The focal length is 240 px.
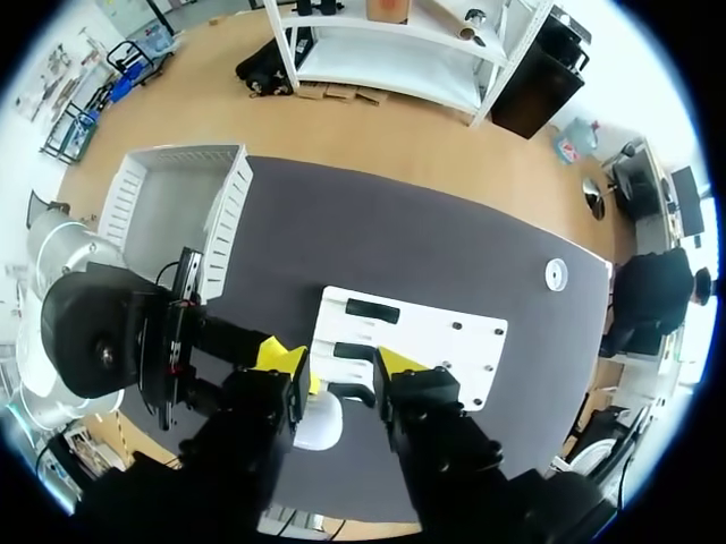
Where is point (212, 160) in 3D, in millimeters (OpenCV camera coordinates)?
(-226, -174, 326)

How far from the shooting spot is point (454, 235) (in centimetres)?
34.0

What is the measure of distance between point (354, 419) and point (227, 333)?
28.7cm

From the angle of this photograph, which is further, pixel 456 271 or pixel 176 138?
pixel 176 138

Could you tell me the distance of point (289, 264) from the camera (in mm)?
340

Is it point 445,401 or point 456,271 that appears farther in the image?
point 456,271

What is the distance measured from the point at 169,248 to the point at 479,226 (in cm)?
54.1

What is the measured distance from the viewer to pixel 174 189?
36.7 cm

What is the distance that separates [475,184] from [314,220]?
3.769ft

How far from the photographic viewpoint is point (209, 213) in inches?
14.03

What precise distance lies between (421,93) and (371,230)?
47.63 inches

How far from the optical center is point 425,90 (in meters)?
1.04

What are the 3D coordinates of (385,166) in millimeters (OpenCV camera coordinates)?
(188, -509, 1161)

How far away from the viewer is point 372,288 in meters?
0.33

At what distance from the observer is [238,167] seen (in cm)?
29.8

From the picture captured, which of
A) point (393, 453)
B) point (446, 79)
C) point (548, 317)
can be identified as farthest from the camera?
point (446, 79)

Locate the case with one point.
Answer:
[320, 418]

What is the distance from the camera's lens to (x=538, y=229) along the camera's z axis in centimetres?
33.9
